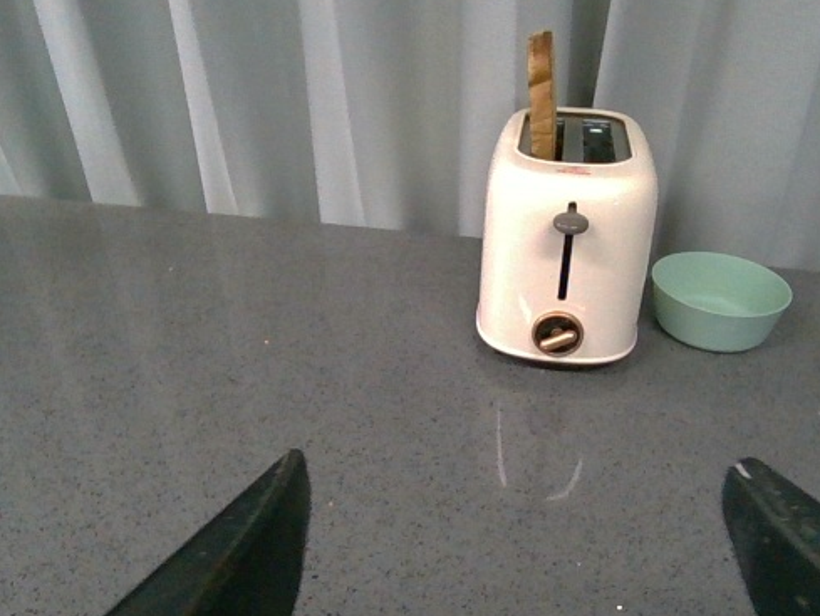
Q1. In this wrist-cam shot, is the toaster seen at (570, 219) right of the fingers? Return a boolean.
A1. true

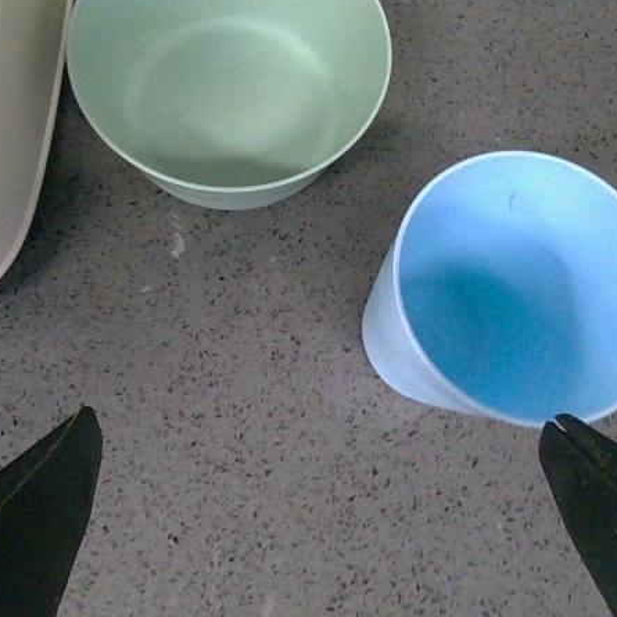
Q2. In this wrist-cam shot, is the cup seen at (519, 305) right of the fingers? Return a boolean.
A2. true

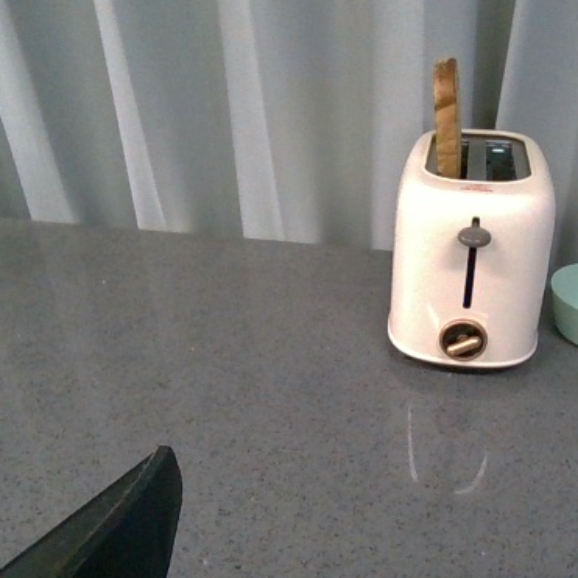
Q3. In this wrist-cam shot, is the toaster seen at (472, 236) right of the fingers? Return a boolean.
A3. true

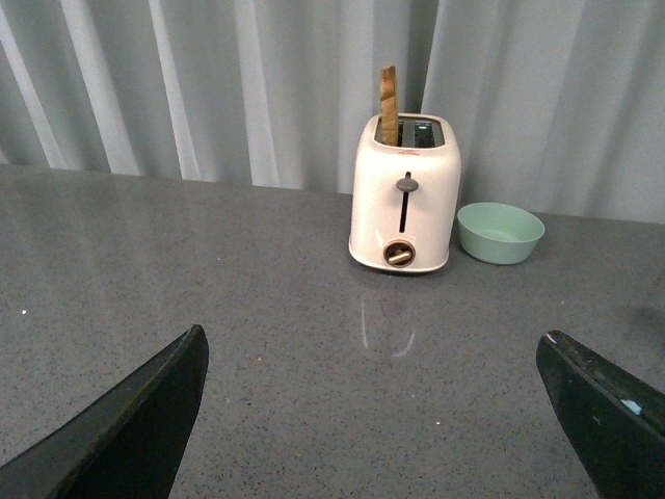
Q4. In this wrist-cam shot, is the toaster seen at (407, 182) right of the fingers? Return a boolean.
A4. true

